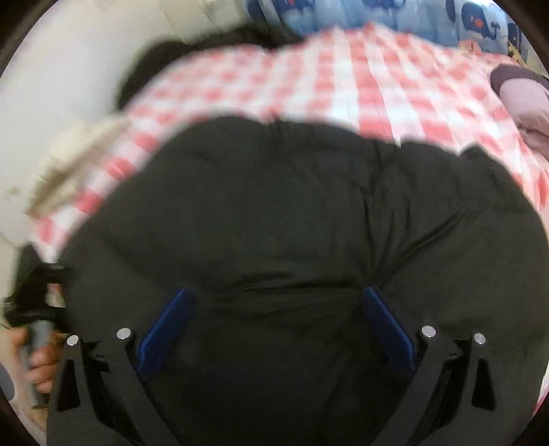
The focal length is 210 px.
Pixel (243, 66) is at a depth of 24.3in.
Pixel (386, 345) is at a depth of 3.0in.
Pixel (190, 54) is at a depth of 24.2in.
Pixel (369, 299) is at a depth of 4.0in.
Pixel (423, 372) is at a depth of 1.7in.
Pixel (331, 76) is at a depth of 17.2in.
